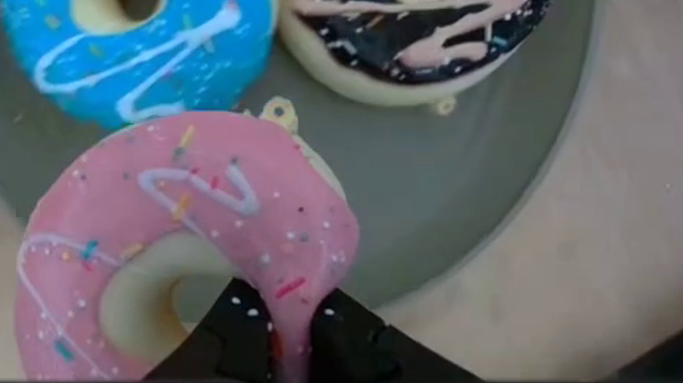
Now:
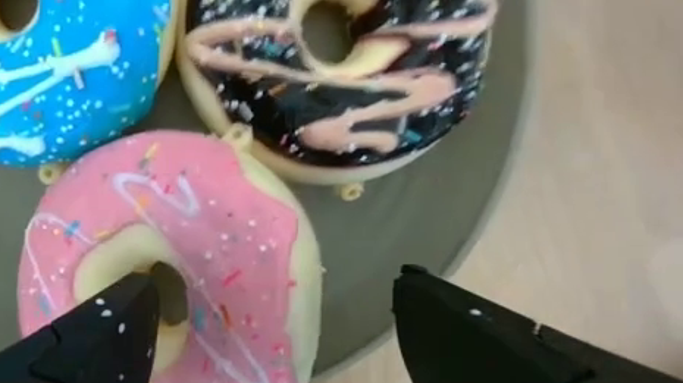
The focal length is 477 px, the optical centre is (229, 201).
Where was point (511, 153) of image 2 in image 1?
[587, 55]
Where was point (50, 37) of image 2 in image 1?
[181, 14]
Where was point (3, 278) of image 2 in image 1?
hidden
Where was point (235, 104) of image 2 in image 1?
[339, 43]
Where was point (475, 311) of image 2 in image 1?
on the gripper
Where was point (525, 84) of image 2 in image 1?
out of view
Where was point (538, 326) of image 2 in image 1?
on the gripper
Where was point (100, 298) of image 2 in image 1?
on the gripper
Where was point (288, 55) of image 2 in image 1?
out of view
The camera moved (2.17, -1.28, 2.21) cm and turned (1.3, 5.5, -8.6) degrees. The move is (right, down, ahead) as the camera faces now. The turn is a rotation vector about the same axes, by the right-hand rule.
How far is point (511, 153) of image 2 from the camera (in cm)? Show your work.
Same point in image 1: (587, 55)
Lens distortion: small
Without the rotation = (587, 55) rotated by (-1.3, -5.5, 8.6) degrees = (534, 124)
Shift in y = 124 − 153 = -29 px
Pixels from centre = 124 − 201 = -77 px
Depth = (focal length × move down − pixels from centre × move ahead) / shift = (477 × (-1.28) − (-77) × 2.21) / (-29) = (-610.56 − (-170.17)) / (-29) = -440.39 / (-29) = 15.2 cm
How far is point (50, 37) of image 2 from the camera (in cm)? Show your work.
Same point in image 1: (181, 14)
Lens distortion: small
Without the rotation = (181, 14) rotated by (-1.3, -5.5, 8.6) degrees = (163, 16)
Shift in x = 163 − 50 = 113 px
Pixels from centre = 163 − 229 = -66 px
Depth = (focal length × move right − pixels from centre × move ahead) / shift = (477 × 2.17 − (-66) × 2.21) / 113 = (1035.09 − (-145.86)) / 113 = 1180.95 / 113 = 10.5 cm
